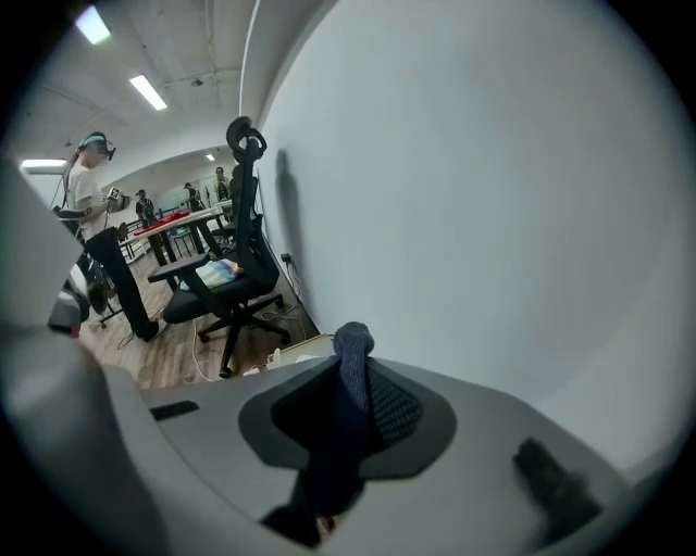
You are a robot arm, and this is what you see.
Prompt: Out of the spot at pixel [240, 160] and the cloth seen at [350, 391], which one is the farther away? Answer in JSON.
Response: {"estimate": "spot at pixel [240, 160]"}

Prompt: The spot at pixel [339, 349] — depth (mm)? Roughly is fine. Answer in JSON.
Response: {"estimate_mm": 101}

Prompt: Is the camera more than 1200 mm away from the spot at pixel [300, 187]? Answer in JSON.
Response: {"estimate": false}

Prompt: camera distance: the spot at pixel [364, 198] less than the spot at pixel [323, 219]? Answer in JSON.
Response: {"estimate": true}

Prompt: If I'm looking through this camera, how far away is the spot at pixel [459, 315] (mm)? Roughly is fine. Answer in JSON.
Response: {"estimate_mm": 180}

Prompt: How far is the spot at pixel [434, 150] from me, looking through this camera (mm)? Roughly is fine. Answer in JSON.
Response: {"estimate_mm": 143}

